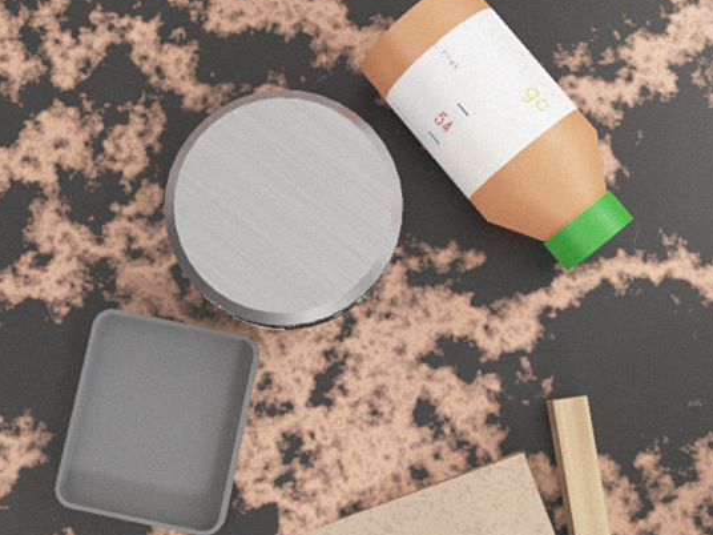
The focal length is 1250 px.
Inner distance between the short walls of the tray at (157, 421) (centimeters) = 7.0
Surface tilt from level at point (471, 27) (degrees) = 23
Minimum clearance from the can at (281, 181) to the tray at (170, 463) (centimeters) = 0.5
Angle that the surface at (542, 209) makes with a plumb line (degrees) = 44
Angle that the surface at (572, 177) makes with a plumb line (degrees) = 58
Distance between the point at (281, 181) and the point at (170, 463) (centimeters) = 11.3
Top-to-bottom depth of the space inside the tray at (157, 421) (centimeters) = 0.9
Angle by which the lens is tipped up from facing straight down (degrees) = 6
